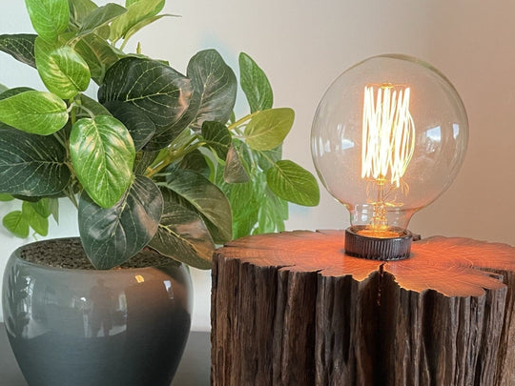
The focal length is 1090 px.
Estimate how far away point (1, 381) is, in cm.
89.2
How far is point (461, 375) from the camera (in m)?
0.645
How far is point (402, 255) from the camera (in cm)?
71.5
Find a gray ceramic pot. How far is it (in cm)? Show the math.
Location: (97, 335)
Endpoints: (4, 321), (183, 348)
Apparent size = √((183 - 4)² + (348 - 321)²) = 181 px
Real size ≈ 13.0 cm
Distance = focal length × real size / apparent size = 1090 × 13.0 / 181 = 78.3 cm
